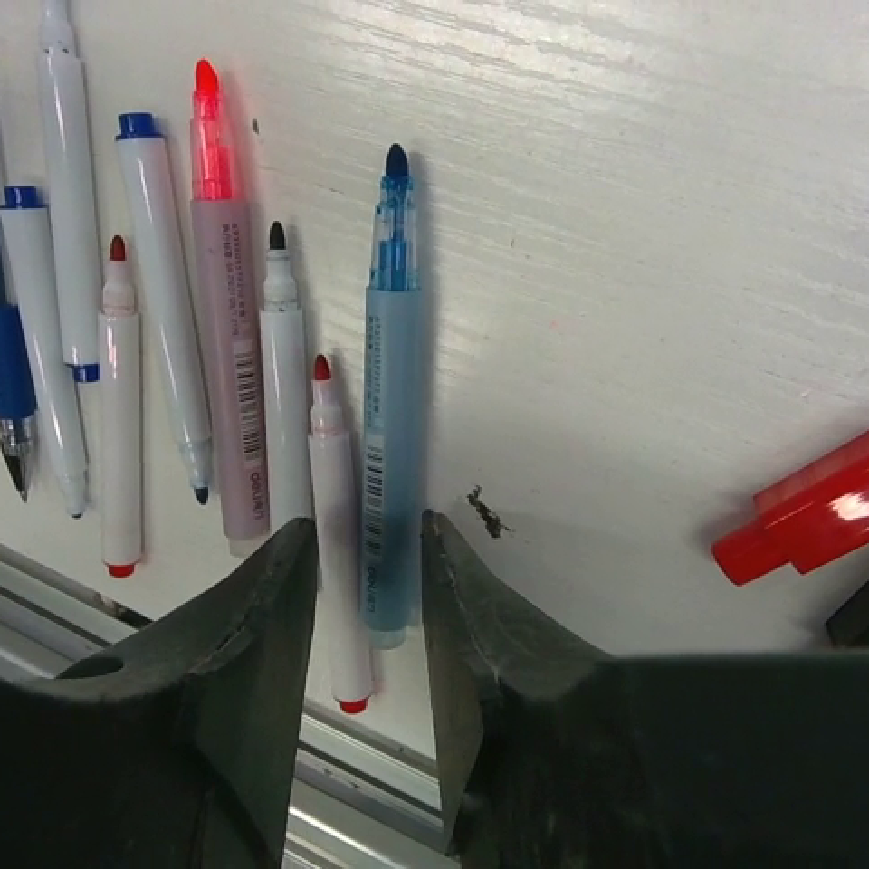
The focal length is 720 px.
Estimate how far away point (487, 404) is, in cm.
14.4
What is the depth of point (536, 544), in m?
0.150
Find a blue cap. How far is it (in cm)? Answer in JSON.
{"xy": [138, 125], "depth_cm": 14.6}
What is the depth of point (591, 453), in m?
0.140
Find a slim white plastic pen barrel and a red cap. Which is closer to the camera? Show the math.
Slim white plastic pen barrel: pixel (24, 216), depth ≈ 16.3 cm
Red cap: pixel (744, 553), depth ≈ 12.6 cm
Compare the depths: 12.6 < 16.3
Closer to the camera: red cap
